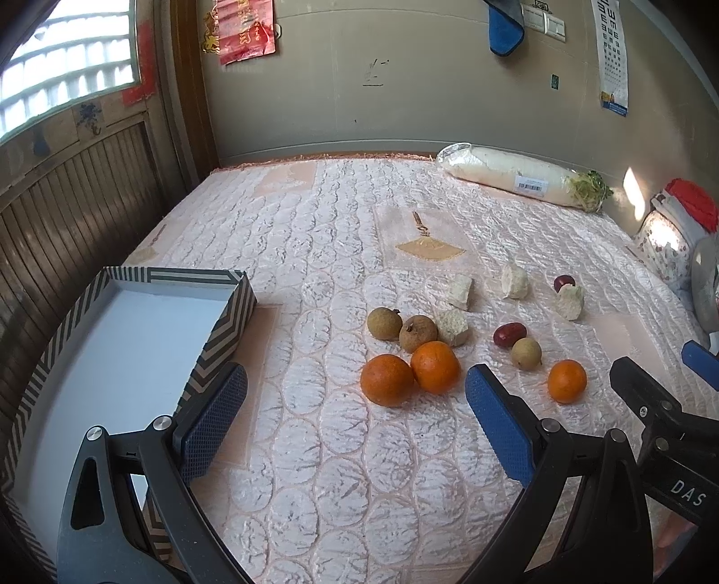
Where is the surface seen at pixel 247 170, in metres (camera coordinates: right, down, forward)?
(-0.228, -0.261, 0.512)

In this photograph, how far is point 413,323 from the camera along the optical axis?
18.7 cm

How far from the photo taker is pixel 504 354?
0.189 meters

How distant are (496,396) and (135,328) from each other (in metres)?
0.300

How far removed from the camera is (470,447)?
0.142 metres

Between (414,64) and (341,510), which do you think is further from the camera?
(414,64)

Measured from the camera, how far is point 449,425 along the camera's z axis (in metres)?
0.154

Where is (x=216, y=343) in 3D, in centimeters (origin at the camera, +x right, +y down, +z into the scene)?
(-9.5, 3.3, 16.9)

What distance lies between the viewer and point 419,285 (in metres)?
0.247

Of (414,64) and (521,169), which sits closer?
(521,169)

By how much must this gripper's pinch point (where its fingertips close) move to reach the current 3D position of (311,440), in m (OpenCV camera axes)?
(-0.027, 0.054, 0.021)

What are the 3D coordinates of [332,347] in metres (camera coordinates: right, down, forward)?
(-0.017, 0.040, 0.201)

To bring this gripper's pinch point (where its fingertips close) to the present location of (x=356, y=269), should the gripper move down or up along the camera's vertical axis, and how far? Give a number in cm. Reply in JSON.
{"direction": "up", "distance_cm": 5.8}

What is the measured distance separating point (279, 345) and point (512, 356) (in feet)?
0.576

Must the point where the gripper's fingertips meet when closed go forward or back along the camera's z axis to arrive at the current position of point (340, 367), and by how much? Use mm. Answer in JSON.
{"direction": "forward", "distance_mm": 59}

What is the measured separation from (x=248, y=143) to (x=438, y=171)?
1.800 feet

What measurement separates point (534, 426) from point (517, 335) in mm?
137

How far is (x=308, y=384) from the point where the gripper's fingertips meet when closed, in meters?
0.064

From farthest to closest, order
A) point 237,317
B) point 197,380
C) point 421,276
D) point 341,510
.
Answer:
point 421,276 → point 237,317 → point 197,380 → point 341,510

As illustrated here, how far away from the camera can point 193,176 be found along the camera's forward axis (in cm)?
61.4

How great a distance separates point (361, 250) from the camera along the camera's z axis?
290mm

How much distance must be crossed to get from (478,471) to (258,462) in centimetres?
13.3

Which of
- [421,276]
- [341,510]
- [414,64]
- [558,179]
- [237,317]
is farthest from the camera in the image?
[414,64]

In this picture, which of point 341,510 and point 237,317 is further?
point 237,317

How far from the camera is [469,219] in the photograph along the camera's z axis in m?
0.339

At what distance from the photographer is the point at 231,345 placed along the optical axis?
0.626ft

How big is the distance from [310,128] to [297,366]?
0.689m
